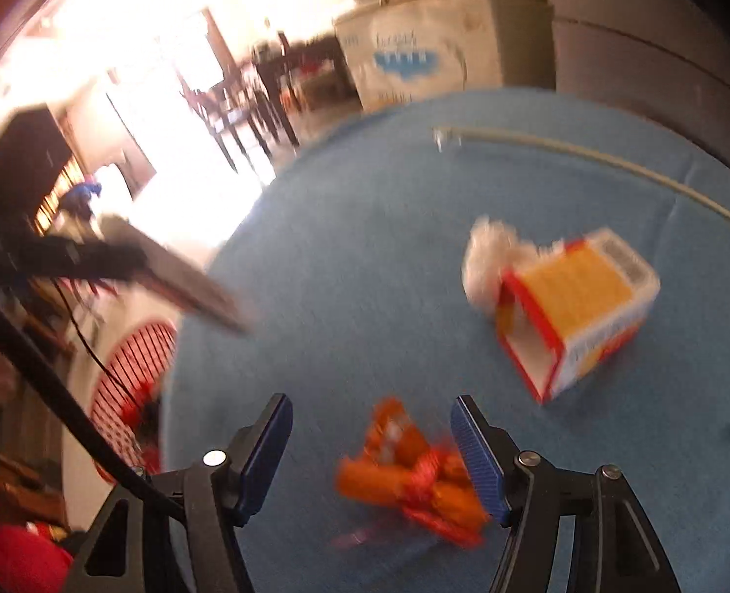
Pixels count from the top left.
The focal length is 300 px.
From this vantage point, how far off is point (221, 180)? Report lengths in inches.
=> About 86.8 inches
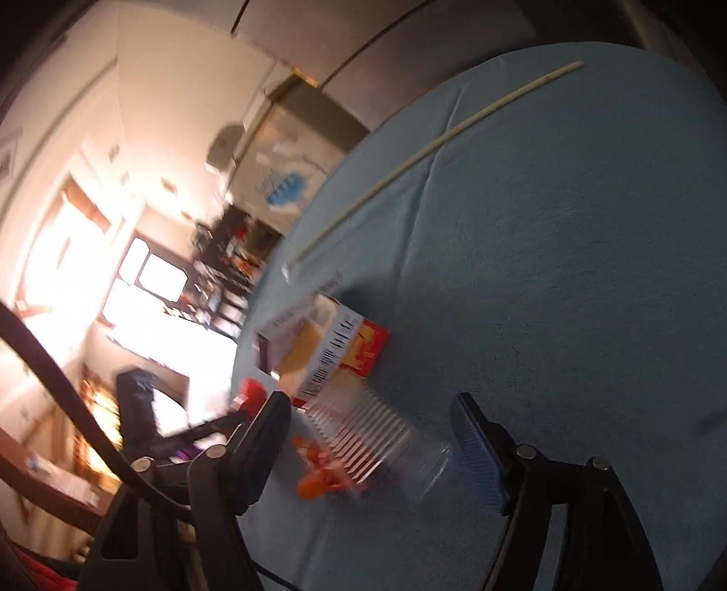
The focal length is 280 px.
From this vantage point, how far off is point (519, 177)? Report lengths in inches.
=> About 6.9 inches
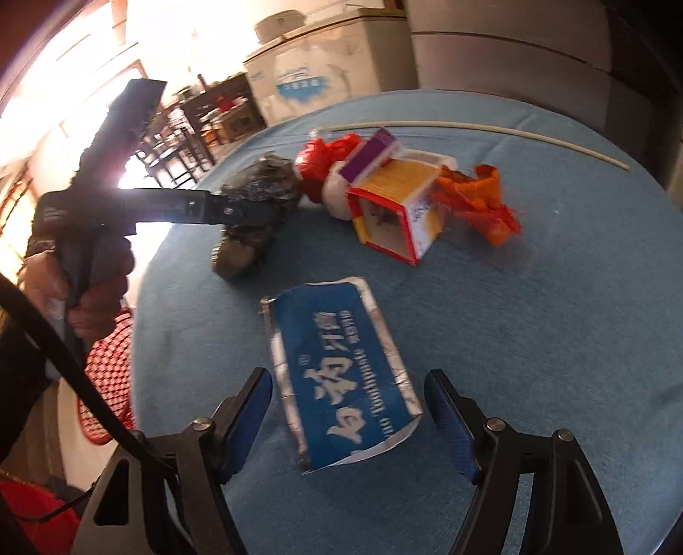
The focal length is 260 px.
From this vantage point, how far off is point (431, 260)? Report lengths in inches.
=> About 6.7 inches
